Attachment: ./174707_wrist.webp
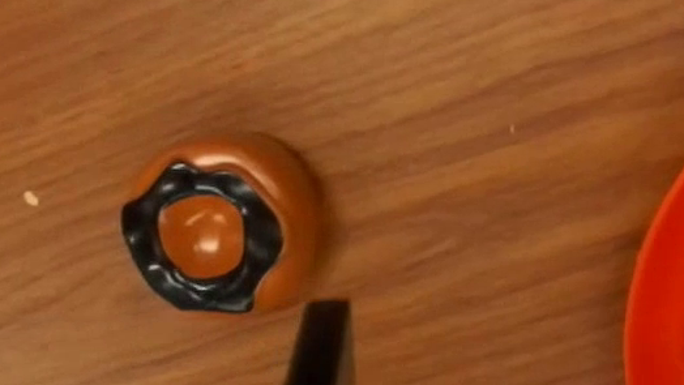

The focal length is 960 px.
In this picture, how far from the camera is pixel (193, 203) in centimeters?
That's 30.0 centimetres.

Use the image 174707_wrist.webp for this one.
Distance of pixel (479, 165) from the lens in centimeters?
29.9 centimetres.

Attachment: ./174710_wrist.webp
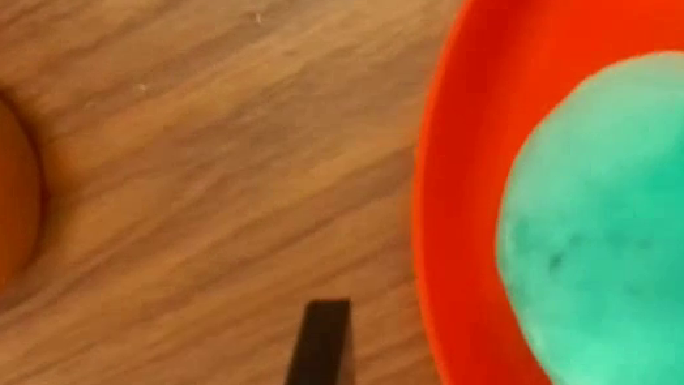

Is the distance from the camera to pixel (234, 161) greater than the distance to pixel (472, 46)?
yes

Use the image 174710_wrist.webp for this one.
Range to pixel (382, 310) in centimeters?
It's roughly 22.7 centimetres from the lens.

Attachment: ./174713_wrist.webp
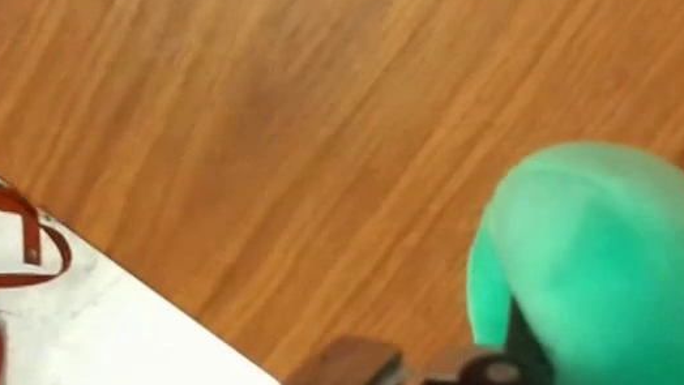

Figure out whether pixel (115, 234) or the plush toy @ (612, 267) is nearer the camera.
The plush toy @ (612, 267) is closest.

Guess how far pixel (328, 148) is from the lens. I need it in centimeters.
Somewhere near 29.1 centimetres.

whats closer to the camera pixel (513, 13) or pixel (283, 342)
Pixel (513, 13), it seems.

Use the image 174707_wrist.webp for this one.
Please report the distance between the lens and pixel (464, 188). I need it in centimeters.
Approximately 30.1 centimetres.

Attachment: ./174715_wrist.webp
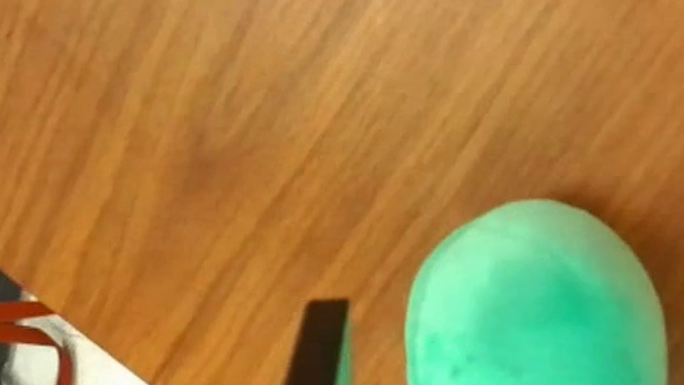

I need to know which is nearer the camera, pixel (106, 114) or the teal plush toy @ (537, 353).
the teal plush toy @ (537, 353)

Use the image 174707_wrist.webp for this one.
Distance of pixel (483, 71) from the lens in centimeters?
I'd estimate 29.2 centimetres.

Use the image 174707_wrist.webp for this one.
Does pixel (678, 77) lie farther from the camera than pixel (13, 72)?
no

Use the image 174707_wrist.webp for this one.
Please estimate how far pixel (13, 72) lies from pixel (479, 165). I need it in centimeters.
Just about 16.2 centimetres.

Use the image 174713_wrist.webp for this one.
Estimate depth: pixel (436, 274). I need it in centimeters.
29.2 centimetres or so.

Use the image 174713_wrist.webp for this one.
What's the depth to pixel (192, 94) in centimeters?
I'd say 29.9 centimetres.

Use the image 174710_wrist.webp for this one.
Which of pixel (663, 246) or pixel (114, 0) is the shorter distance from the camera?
That would be pixel (663, 246).

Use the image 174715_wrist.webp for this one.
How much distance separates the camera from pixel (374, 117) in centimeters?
It's about 26.2 centimetres away.

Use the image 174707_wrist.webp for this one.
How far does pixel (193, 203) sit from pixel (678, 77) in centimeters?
Somewhere around 15.1 centimetres.

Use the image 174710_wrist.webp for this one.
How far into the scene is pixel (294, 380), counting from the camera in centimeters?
About 13.0 centimetres from the camera.

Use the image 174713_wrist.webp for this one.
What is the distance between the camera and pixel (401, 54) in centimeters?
27.8 centimetres.

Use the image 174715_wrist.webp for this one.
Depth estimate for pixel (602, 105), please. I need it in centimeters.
It's roughly 23.7 centimetres from the lens.

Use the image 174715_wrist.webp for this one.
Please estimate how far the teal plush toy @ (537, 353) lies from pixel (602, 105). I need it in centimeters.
approx 6.9 centimetres

